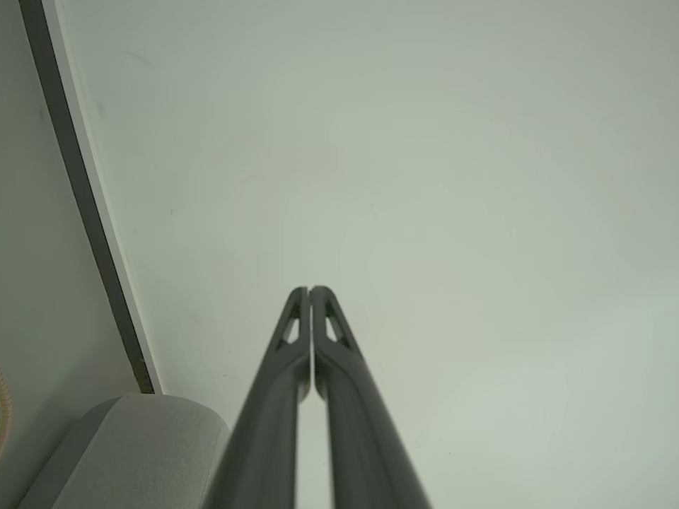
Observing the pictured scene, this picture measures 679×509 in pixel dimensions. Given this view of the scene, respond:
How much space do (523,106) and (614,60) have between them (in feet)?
0.527

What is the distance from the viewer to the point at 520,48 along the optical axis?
610mm

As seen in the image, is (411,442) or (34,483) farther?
(411,442)

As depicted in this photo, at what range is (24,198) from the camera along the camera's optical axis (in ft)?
1.749

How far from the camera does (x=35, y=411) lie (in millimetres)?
547

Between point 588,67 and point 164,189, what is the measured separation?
805mm

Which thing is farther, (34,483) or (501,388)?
(501,388)

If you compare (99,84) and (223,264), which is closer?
(99,84)

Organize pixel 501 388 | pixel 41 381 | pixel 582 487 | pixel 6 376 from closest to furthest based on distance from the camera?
pixel 6 376 < pixel 41 381 < pixel 501 388 < pixel 582 487

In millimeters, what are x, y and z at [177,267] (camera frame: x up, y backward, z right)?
(-29, -752, -369)

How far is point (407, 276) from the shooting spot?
2.616 feet

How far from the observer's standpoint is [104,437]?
57.6cm

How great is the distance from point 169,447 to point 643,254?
1.056 m

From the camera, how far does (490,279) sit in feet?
2.662

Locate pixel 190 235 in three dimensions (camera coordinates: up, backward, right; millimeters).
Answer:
(41, -719, -321)

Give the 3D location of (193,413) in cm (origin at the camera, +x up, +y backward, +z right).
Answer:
(-32.8, -66.3, -29.8)

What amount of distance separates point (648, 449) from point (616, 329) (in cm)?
58.8

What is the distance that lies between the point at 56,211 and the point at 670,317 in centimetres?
139.9

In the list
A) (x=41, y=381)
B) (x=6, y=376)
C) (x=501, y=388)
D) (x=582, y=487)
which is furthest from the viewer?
(x=582, y=487)

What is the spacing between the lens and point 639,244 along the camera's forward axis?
78.8 cm

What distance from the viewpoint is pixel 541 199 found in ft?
2.407

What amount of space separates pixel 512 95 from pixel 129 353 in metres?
1.042

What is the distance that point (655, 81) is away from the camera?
0.645 m
